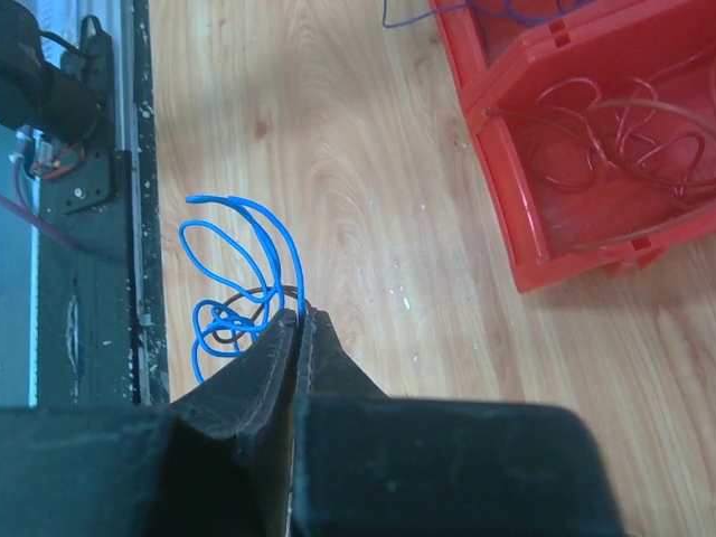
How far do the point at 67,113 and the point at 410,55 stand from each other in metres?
0.323

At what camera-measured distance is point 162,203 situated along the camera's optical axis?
43.4 centimetres

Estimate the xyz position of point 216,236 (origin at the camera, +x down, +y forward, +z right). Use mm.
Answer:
(-28, 406, -123)

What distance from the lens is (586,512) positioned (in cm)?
3.2

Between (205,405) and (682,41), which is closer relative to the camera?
(205,405)

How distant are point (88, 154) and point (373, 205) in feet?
1.012

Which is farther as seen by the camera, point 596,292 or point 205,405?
point 596,292

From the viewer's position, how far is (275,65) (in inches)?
16.47

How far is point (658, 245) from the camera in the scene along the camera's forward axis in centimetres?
22.8

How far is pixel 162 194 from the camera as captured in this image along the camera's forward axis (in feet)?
1.429

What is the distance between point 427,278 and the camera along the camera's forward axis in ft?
1.114

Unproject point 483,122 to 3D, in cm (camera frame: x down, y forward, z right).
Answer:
(-8.9, 30.1, 7.6)

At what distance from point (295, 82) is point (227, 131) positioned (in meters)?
0.075

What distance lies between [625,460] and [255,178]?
0.324 meters

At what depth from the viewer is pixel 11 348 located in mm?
457

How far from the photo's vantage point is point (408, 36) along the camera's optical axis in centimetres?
38.0

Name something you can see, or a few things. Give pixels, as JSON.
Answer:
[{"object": "blue cable", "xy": [232, 269]}]

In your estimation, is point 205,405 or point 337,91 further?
point 337,91
